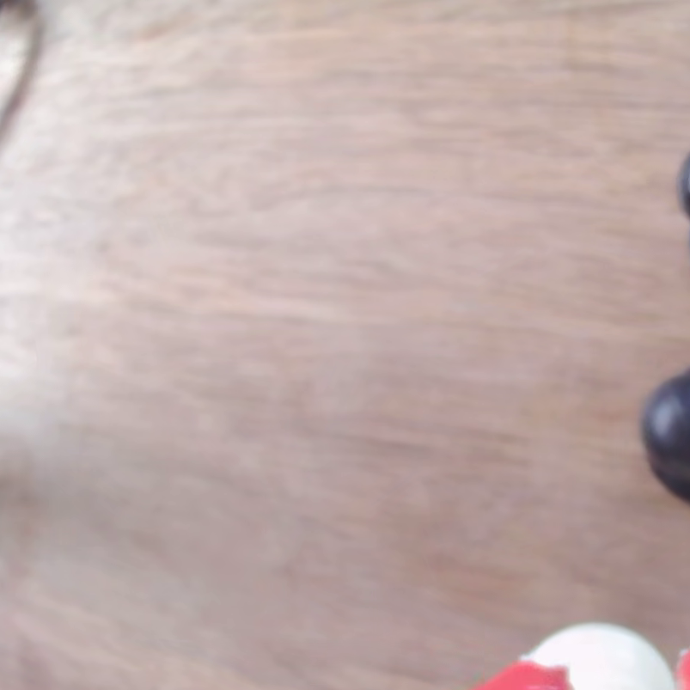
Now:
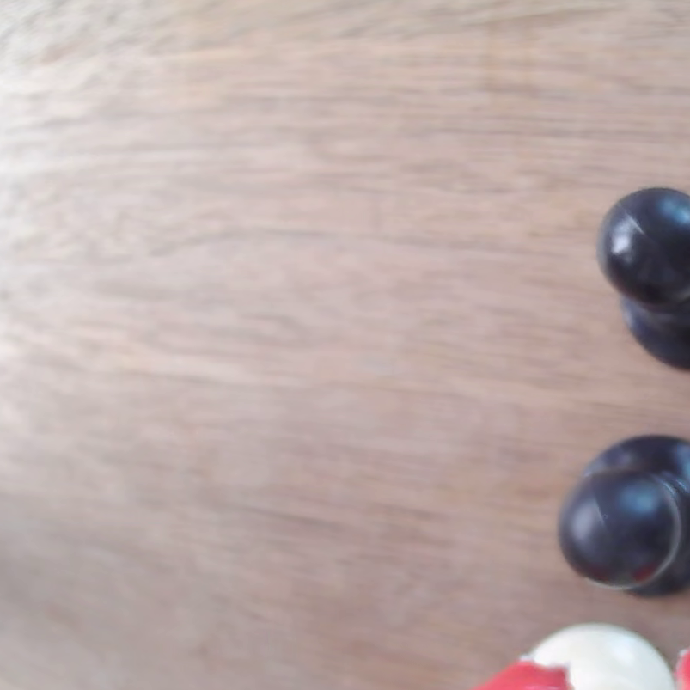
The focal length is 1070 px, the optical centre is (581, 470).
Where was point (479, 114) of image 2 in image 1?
[562, 87]
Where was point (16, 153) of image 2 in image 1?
[118, 117]
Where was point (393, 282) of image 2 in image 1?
[483, 231]
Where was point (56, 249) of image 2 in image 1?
[158, 203]
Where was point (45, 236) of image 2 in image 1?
[146, 192]
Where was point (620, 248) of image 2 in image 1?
out of view
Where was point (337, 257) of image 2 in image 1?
[431, 209]
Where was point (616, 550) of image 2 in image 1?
out of view
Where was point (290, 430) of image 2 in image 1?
[384, 364]
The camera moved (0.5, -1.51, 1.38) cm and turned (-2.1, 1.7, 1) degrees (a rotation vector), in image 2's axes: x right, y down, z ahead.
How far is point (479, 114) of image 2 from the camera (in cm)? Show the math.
In image 1: (562, 87)
Lens distortion: too large to triangulate
Estimated depth ~ 12.9 cm
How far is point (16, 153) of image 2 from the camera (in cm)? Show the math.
In image 1: (118, 117)
Lens distortion: too large to triangulate
Estimated depth ~ 14.6 cm
